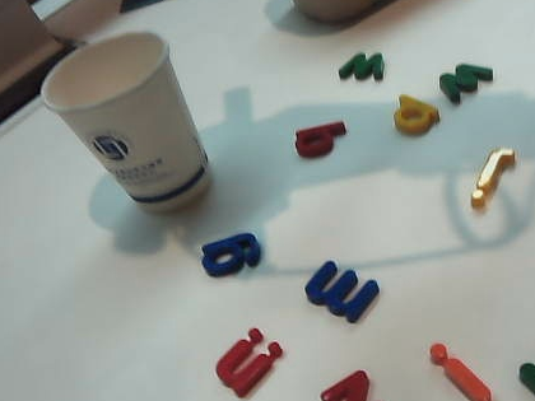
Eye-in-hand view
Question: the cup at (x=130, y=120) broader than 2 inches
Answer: yes

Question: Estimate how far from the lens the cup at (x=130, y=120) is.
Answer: 11.8 inches

